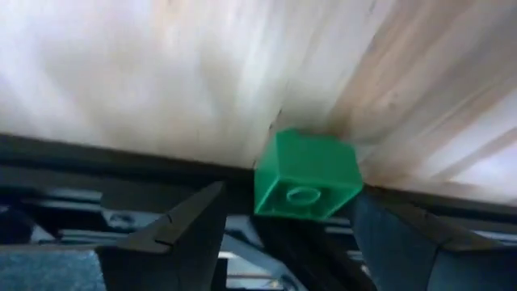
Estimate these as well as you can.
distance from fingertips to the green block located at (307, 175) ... 1.1 inches
